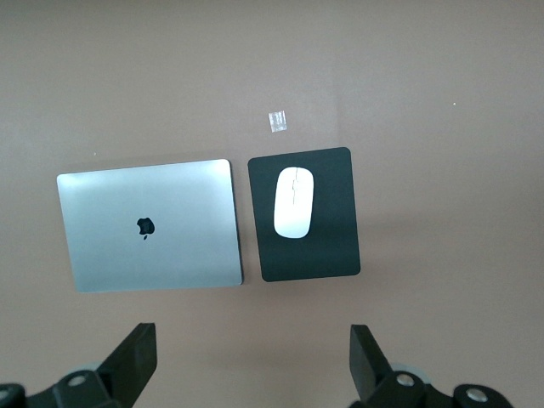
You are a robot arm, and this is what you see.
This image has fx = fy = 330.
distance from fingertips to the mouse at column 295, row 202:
35.5 cm
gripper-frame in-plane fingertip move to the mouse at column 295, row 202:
right by 4.2 cm, then up by 3.9 cm
